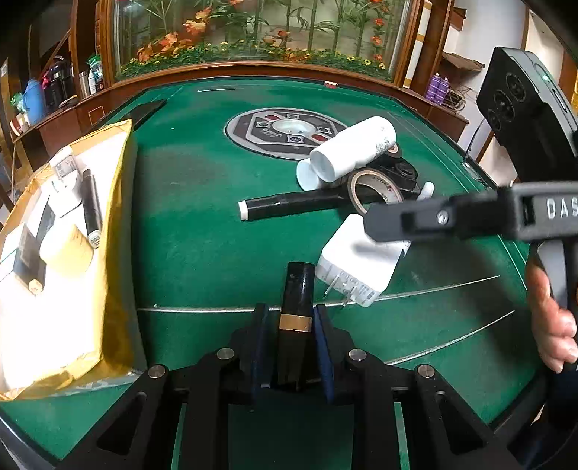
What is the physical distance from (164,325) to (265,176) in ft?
0.527

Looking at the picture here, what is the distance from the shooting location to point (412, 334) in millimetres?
126

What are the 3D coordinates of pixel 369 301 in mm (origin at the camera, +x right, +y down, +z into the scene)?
(50, 40, 130)

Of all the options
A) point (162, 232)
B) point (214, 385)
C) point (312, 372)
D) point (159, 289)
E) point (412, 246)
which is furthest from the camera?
point (412, 246)

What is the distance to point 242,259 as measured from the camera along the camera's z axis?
0.152m

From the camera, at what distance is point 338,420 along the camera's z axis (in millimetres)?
89

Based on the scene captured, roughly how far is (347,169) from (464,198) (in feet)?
0.320

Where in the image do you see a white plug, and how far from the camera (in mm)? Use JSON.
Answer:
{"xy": [357, 268], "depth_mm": 128}

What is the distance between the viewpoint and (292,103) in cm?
39.7

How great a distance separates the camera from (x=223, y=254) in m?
0.152

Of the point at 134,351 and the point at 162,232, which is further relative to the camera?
the point at 162,232

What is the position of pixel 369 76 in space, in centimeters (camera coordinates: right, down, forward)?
(49.9, -100.0, 111.2)

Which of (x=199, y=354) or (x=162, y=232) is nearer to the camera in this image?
(x=199, y=354)

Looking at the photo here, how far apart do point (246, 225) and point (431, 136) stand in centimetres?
50.8

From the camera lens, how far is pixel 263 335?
9.0 centimetres

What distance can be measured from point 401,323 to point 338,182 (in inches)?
4.84

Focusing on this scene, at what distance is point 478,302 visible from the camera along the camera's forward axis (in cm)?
14.7

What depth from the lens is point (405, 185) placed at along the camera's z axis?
0.213m

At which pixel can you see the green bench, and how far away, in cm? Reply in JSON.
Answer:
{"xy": [203, 247], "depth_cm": 15.4}
